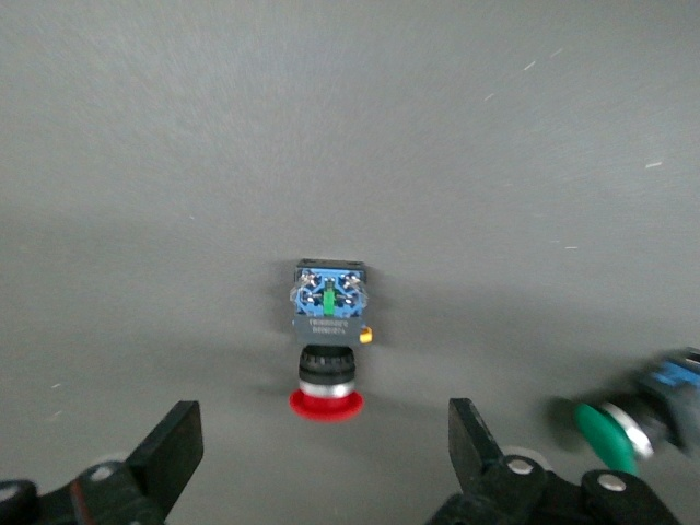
What's the depth to the point at (471, 226)? No need to be exact.

roughly 22 cm

Can you tell how far the red-capped button at (326, 333) is from the camera? No need to be exact.

roughly 20 cm

How far away from the viewer does the point at (408, 388) sit? No need to be exact.

roughly 24 cm

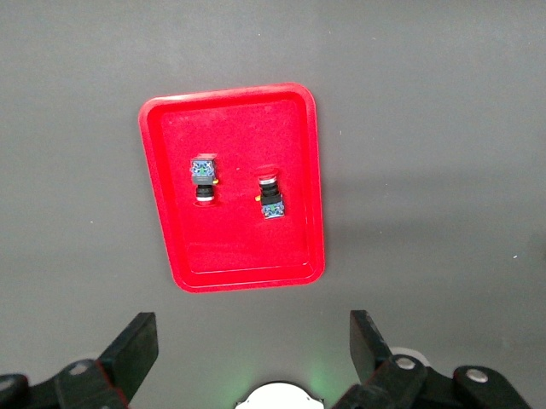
What's the depth to the point at (177, 135)? No need to be exact.

roughly 53 cm

Can you tell how far the point at (379, 126) is from the camera? No need to be exact.

roughly 52 cm

How far away from the viewer does the red tray at (240, 247) sit? No need to be exact.

roughly 59 cm

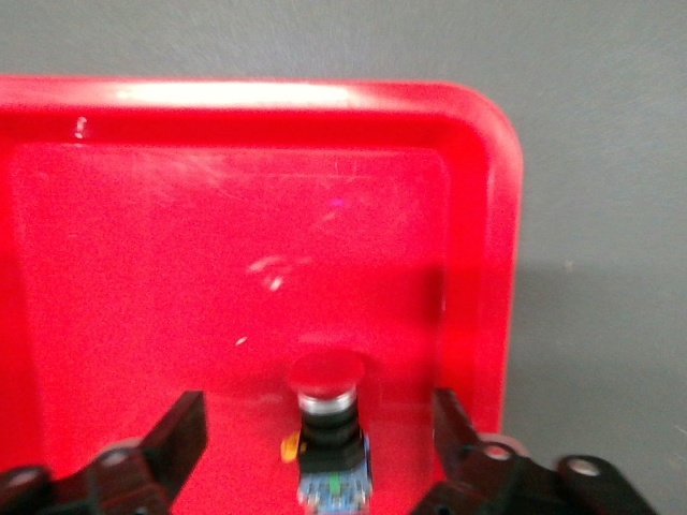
What's the depth to the red-capped button at (327, 429)? No need to be exact.

roughly 20 cm

Can you tell how far the point at (380, 494) is from the camera? No need to be exact.

roughly 24 cm

How far away from the viewer does the point at (459, 20) sit? No need to be exact.

roughly 19 cm

